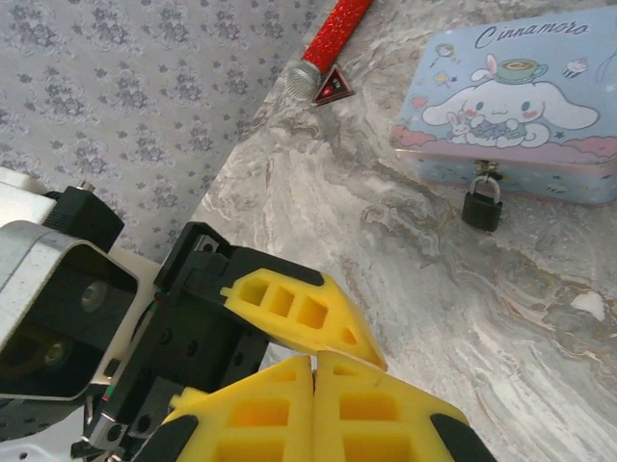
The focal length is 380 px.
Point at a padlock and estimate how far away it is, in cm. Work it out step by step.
Position in the image: (480, 209)
Edges: (465, 197), (501, 206)
Apparent span = √((501 − 465)² + (206 − 197)²) = 37 px
True span ≈ 3.1 cm
Distance = focal length × true span ÷ apparent span = 380 × 3.1 ÷ 37 = 31.8 cm
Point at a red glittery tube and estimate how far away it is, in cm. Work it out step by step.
Position in the image: (305, 77)
Edges: (316, 37), (339, 52)
Apparent span = √((339 − 316)² + (52 − 37)²) = 27 px
True span ≈ 3.9 cm
Distance = focal length × true span ÷ apparent span = 380 × 3.9 ÷ 27 = 54.9 cm
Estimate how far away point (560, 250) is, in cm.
30.3
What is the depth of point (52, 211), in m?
0.105
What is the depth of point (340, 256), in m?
0.427
